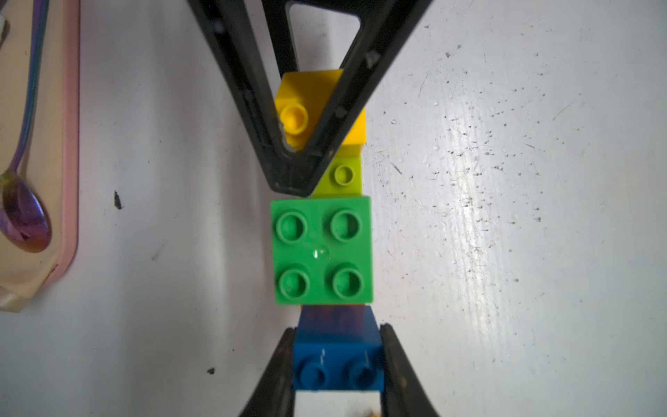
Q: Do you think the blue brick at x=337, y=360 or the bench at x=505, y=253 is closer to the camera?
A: the blue brick
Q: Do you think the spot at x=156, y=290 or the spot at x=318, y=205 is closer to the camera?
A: the spot at x=318, y=205
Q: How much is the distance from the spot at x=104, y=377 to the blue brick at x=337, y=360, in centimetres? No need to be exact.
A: 21 centimeters
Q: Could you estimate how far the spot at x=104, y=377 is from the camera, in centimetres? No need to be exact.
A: 17 centimeters
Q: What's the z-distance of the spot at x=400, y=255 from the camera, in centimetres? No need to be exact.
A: 17 centimeters
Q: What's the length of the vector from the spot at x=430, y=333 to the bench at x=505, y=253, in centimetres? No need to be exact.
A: 7 centimeters
